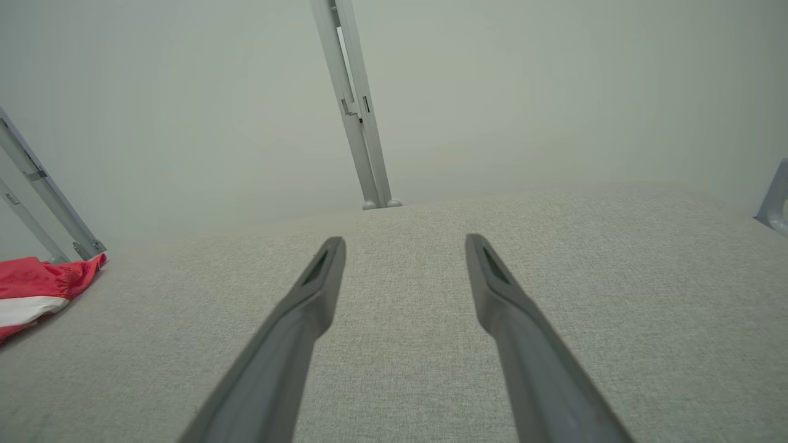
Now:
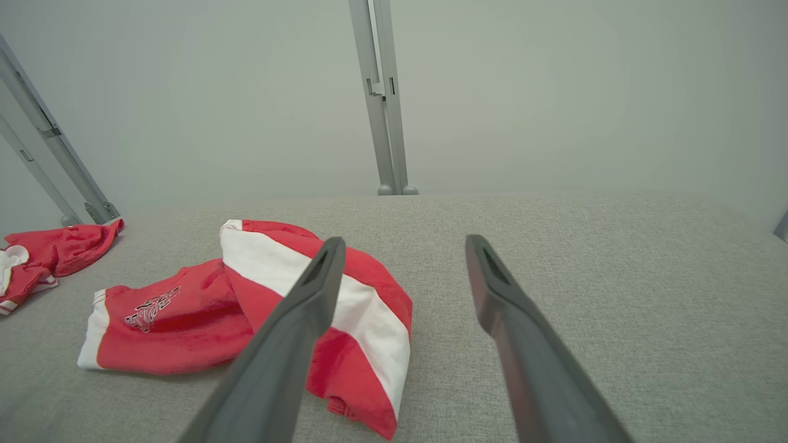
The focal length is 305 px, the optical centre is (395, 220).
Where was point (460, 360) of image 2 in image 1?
[432, 364]
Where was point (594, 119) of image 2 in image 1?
[565, 120]
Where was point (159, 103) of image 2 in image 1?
[141, 138]
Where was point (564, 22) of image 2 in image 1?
[525, 30]
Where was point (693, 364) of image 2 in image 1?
[666, 348]
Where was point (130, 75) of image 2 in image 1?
[112, 114]
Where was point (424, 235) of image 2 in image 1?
[399, 244]
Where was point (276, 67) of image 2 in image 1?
[253, 95]
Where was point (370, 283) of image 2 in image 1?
hidden
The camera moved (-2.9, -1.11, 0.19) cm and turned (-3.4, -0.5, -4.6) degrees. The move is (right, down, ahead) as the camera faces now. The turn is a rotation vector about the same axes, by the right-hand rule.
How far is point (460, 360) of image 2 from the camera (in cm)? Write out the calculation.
Same point in image 1: (432, 364)
Lens distortion: small
With the camera's turn undone = (432, 364) rotated by (3.4, 0.5, 4.6) degrees = (423, 345)
Shift in x = 423 − 460 = -37 px
Pixels from centre = 423 − 395 = 28 px
Depth = (focal length × move right − pixels from centre × move ahead) ÷ shift = (305 × (-2.9) − 28 × 0.19) ÷ (-37) = (-884.5 − 5.32) ÷ (-37) = -889.82 ÷ (-37) = 24.0 cm
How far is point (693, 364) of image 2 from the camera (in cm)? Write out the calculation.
Same point in image 1: (666, 348)
Lens distortion: too large to triangulate
Depth ≈ 21.2 cm
